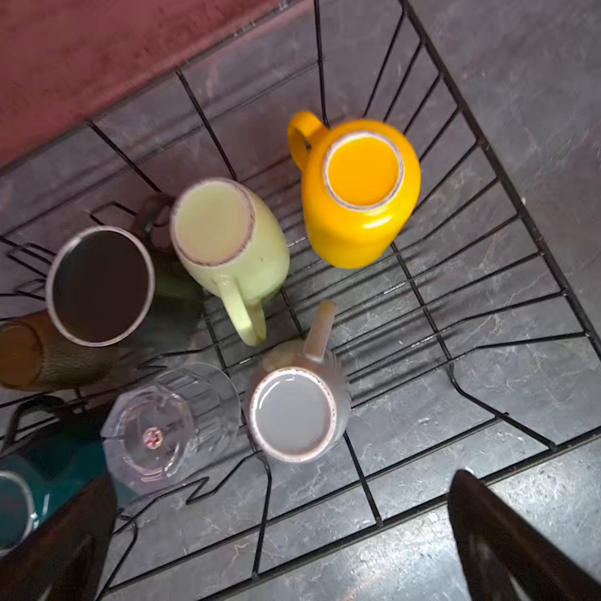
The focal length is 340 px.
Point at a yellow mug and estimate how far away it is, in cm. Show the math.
Location: (360, 168)
Edge pixels: (302, 195), (420, 171)
Size in the image = √((420 − 302)² + (195 − 171)²) = 120 px
Actual size ≈ 7.8 cm
Distance = focal length × actual size ÷ size in the image = 340 × 7.8 ÷ 120 = 22.1 cm
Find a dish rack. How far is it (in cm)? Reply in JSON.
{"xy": [410, 316], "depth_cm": 32.6}
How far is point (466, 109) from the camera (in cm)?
22.1
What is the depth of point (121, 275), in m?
0.23
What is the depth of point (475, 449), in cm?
30.7
